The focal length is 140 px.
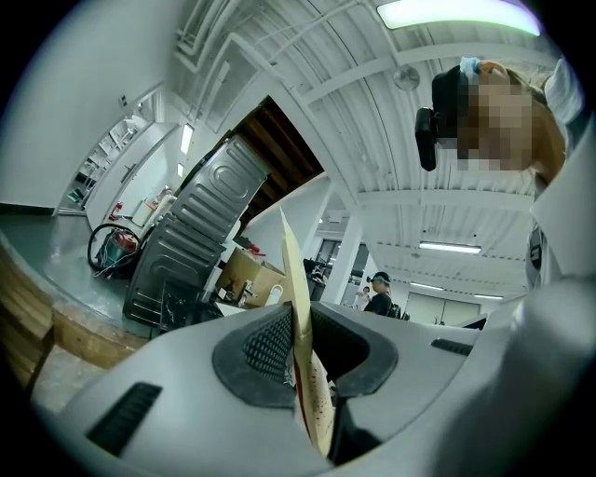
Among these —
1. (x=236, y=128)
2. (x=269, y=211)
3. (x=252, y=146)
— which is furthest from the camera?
(x=269, y=211)

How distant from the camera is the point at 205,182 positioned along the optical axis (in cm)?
91.7

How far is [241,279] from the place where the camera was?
1080mm

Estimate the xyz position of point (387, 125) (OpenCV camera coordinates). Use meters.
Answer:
(1.007, -1.251, 1.177)

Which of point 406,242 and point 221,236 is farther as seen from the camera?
point 406,242

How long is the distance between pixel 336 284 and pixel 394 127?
224.9cm

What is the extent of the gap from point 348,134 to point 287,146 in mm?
859

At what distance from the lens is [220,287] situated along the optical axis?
1234 mm

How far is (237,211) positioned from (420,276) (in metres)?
5.867

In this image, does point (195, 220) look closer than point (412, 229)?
Yes

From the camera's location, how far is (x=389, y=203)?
2.025 meters

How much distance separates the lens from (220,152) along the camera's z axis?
0.954 metres

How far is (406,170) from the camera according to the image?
1.545 m

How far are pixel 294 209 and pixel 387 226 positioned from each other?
2.176m

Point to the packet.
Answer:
(296,280)

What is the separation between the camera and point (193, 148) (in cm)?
263.7

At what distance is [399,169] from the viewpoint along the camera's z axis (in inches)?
62.64

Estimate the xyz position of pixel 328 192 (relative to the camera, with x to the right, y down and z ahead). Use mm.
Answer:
(447, -656, 2017)
